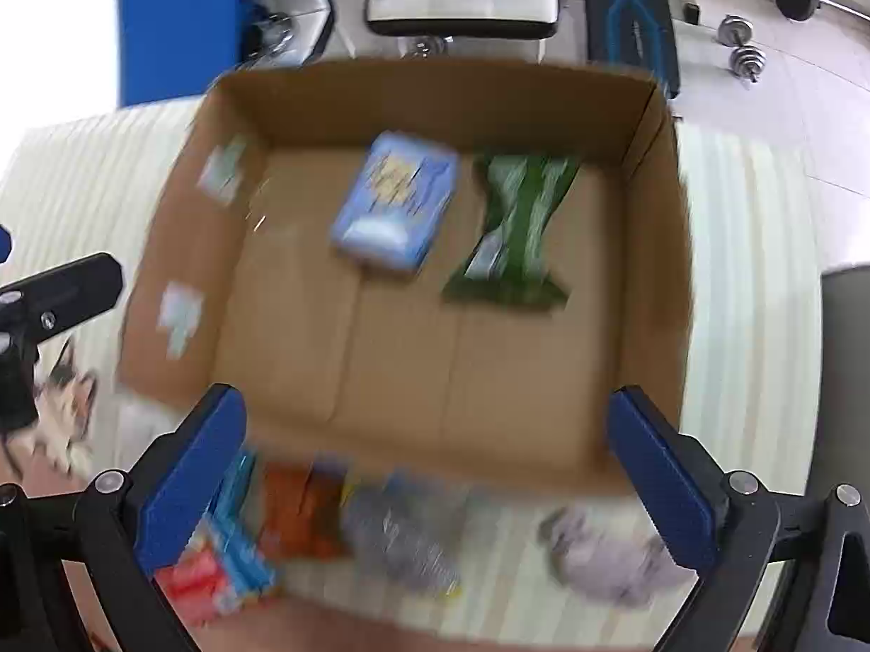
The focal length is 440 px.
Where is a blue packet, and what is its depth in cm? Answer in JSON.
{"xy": [396, 201], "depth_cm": 31.5}
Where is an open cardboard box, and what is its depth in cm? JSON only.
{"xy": [314, 94], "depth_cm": 30.9}
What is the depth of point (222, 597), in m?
0.247
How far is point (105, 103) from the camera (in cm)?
74.8
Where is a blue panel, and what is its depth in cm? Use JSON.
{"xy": [176, 17], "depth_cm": 71.8}
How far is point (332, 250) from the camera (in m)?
0.340
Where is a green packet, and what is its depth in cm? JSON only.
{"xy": [515, 224], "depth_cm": 27.7}
